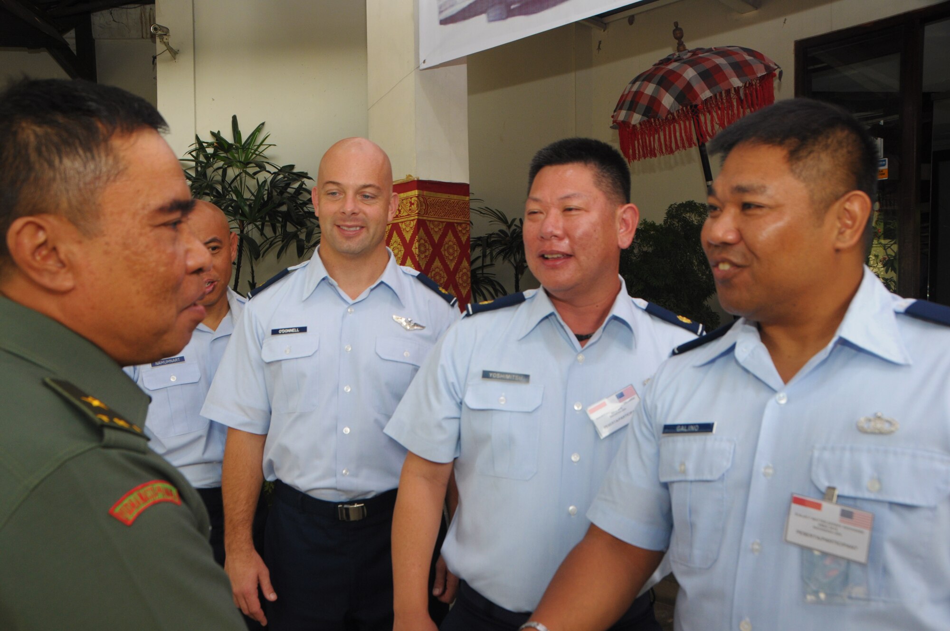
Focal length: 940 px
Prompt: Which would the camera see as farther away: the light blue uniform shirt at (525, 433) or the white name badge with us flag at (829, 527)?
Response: The light blue uniform shirt.

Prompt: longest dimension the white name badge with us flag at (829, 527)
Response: 0.11 m.

